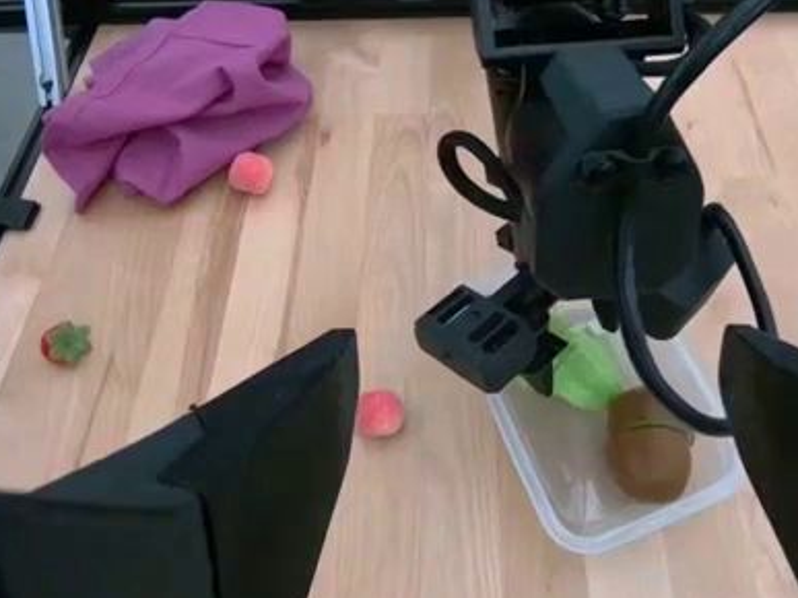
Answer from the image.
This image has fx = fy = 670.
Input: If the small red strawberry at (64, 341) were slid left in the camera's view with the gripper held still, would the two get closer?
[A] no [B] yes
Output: A
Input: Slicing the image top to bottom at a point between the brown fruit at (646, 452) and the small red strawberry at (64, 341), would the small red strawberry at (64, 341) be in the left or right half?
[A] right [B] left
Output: B
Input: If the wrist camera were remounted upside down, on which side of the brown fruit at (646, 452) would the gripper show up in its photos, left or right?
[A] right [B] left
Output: A
